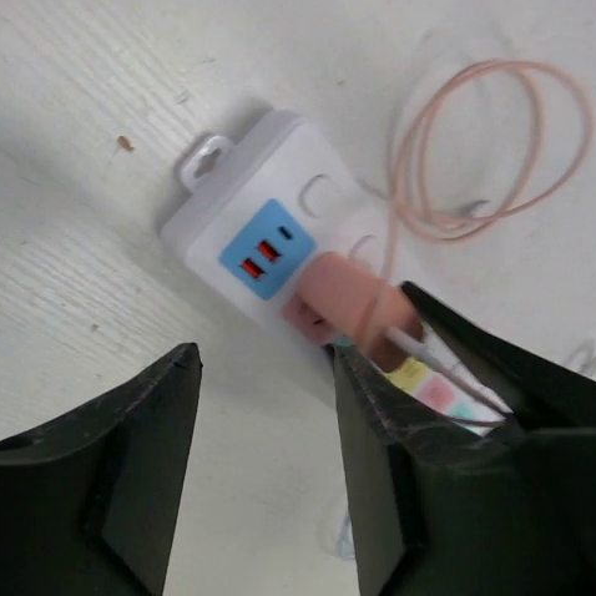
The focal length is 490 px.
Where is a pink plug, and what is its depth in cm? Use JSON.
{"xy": [336, 287], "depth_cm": 20.7}
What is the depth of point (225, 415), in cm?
27.4
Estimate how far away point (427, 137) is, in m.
0.259
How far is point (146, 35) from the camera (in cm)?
17.9
